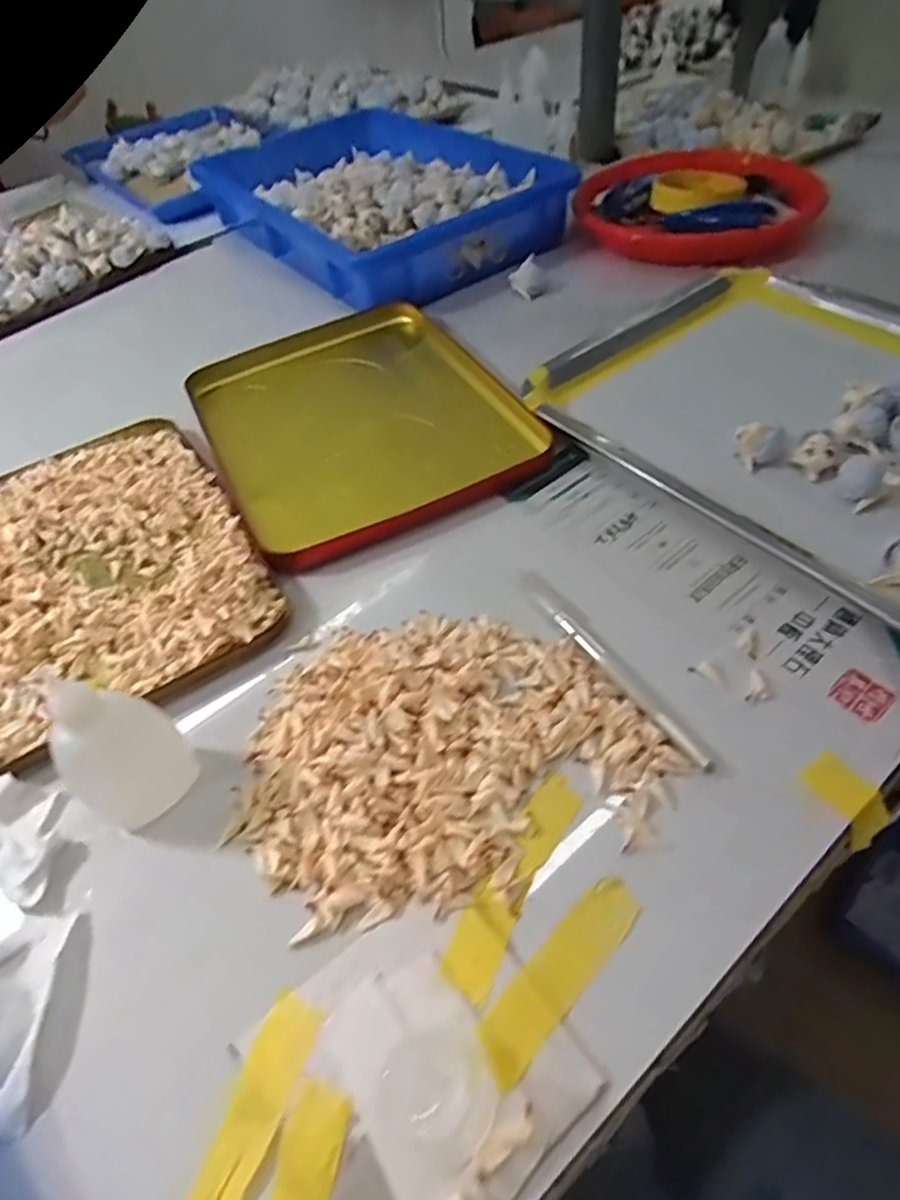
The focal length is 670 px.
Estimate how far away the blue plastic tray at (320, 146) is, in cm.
67.6
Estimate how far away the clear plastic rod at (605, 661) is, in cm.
32.2
